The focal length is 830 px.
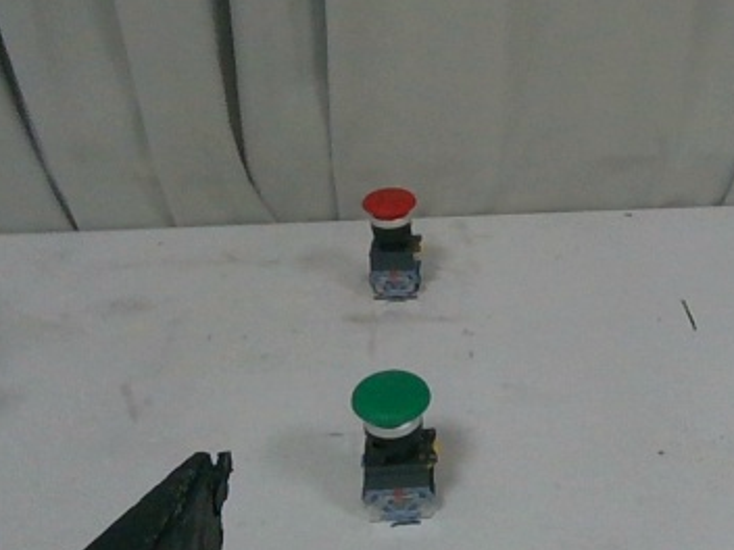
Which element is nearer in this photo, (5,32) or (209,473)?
(209,473)

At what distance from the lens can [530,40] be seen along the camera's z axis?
0.609m

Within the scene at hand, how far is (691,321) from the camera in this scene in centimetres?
55.9

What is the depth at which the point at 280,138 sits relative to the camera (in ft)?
2.217

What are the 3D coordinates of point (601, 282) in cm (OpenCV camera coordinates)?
(17.7, 0.5, 61.3)

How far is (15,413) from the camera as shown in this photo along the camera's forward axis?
552mm

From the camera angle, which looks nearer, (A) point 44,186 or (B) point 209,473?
(B) point 209,473

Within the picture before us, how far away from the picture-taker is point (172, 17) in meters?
0.612

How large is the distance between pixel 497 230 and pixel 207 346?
0.257 metres

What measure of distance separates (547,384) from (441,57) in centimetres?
26.1

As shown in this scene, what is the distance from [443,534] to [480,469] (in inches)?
1.96

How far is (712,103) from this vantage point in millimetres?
634

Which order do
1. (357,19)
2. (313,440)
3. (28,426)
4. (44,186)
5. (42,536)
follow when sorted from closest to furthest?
(42,536)
(313,440)
(28,426)
(357,19)
(44,186)

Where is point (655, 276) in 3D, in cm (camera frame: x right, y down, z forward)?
(21.9, 0.1, 61.2)

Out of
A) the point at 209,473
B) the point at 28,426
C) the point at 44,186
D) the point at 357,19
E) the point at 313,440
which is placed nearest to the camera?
the point at 209,473

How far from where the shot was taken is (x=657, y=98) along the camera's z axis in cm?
63.2

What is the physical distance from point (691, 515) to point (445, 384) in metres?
0.172

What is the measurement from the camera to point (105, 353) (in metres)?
0.597

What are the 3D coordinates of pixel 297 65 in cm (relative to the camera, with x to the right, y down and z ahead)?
(-5.1, -15.8, 63.3)

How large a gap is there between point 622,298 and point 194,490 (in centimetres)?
53.8

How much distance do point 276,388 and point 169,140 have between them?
24.6 cm

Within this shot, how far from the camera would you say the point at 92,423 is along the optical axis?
0.533m
